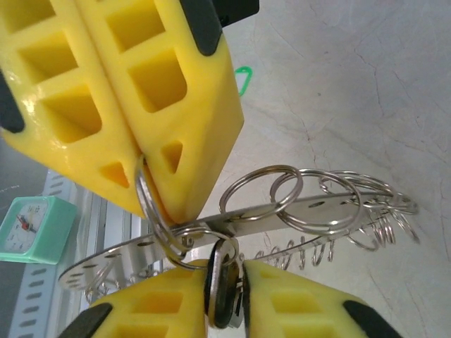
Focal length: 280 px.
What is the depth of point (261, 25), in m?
0.356
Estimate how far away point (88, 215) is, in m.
0.285
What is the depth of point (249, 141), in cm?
27.3
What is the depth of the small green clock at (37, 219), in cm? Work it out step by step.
True size ≈ 6.4 cm
Opposite edges: (36, 262), (39, 196)
Size in the image = √((39 - 36)² + (262 - 196)²) = 66 px
Depth = focal length · true size / size in the image = 280 · 6.4 / 66 = 27.2 cm
